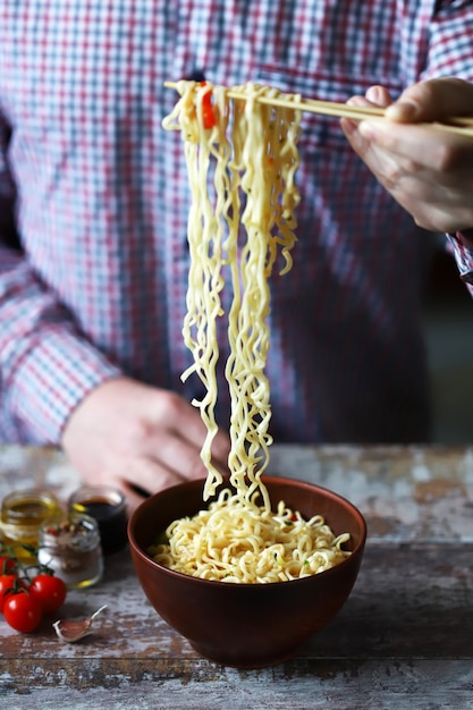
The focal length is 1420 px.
### Estimate the physical length of the red pepper piece at 208,109 from the picture. Give it in centimeters. Tell me briefly.
2.9 cm end to end.

### Estimate the physical length of the bowl rim from the picture. Give it in centimeters. Tell me briefly.
14.5 cm end to end.

### Is the small glass bottle at 72,549 farther from the camera than the bowl rim, or is it the other way around? Tell me briefly.
That would be the small glass bottle.

### What's the distance from my viewpoint to the red pepper piece at 208,109, in centimeters? Tell me briefly.
It's about 86.6 cm away.

### Can you estimate how wide the small glass bottle at 72,549 actually is, in centimeters? Tell me briefly.
That'd be about 4.4 cm.

